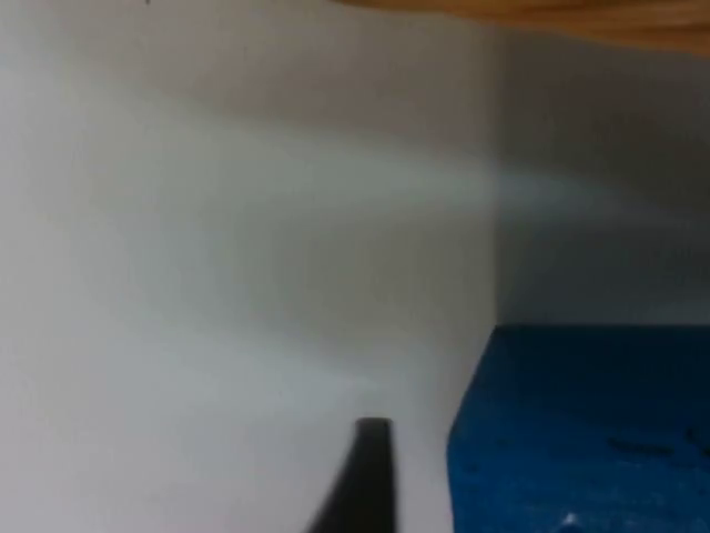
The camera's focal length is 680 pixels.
| 3D distance between pixel column 305, row 364 and pixel column 142, row 442 | 5.8 centimeters |
| pixel column 305, row 364 depth | 15.9 centimeters |
| pixel column 103, row 496 farther than pixel column 185, row 94 by | 4.5 centimeters |
| range pixel column 185, row 94 to pixel column 328, row 53 | 3.6 centimeters |
